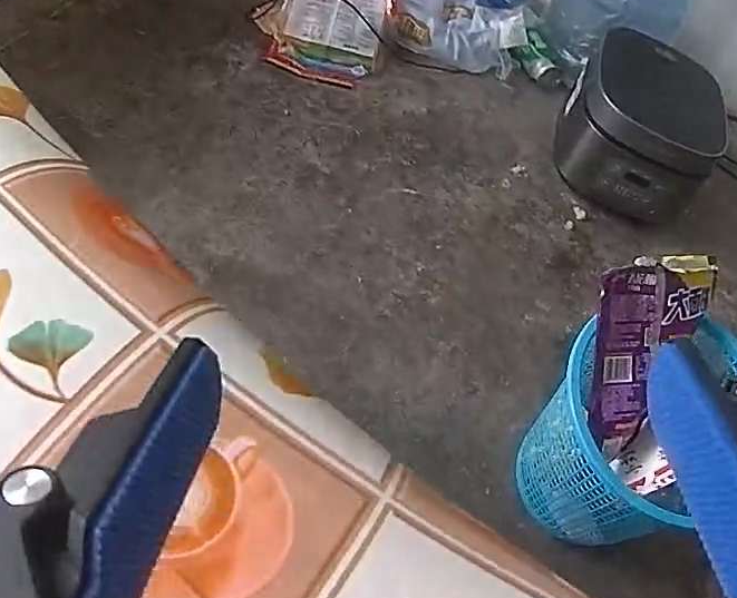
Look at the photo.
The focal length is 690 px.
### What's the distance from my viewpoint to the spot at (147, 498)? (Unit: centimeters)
8.8

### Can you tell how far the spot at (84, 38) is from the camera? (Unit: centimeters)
99.3

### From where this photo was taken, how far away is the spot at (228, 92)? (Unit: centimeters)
100.3

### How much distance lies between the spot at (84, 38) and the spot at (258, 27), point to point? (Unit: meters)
0.303

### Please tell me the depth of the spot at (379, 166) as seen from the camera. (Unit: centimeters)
99.5

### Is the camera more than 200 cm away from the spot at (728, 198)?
no

